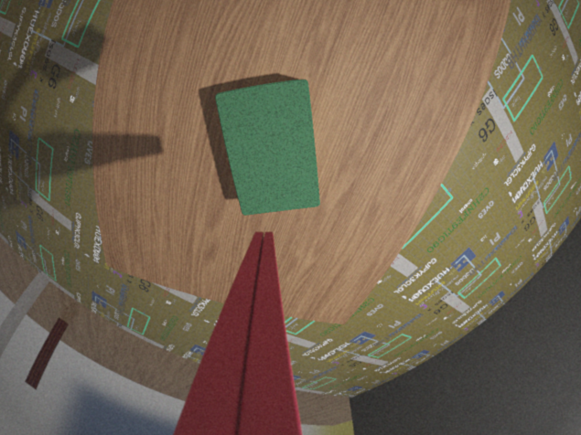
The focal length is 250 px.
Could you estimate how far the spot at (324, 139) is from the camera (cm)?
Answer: Depth: 21.4 cm.
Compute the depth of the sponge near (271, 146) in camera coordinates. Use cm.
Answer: Around 18.2 cm.
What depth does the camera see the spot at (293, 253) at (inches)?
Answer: Somewhere near 11.1 in.
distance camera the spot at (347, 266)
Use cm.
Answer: It's about 29.6 cm away.
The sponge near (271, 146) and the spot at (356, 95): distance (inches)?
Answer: Looks like 3.6 in.
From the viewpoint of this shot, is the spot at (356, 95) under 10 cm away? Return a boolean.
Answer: false
